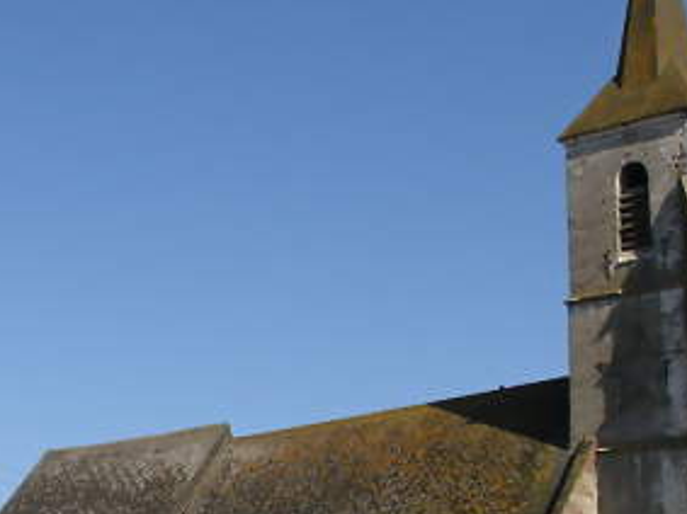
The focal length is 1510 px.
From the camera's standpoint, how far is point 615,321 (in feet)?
103

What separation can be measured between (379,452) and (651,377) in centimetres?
687

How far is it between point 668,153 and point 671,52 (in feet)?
10.9

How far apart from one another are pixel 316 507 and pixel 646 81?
1195 centimetres

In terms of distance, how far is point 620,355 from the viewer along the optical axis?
30.9m

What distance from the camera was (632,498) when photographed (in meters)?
29.6

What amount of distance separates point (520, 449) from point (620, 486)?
95.7 inches

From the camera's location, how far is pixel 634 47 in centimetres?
3480

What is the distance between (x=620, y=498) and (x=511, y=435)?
3185mm

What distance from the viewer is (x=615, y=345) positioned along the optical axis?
102ft

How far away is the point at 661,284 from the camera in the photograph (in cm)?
3101

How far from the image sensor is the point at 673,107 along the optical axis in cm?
3213

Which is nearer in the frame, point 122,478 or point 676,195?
point 676,195

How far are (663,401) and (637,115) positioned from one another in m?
6.49

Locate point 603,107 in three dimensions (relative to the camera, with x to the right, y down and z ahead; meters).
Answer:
(5.73, -3.28, 33.94)

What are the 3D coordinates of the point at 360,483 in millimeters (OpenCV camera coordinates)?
(379, 5046, 33448)

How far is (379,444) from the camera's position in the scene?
113 feet

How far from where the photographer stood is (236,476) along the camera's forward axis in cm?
3657

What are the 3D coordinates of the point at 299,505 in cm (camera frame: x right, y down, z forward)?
(-99, 563, 3396)

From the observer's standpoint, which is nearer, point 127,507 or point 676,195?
point 676,195

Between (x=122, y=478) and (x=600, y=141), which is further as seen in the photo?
(x=122, y=478)
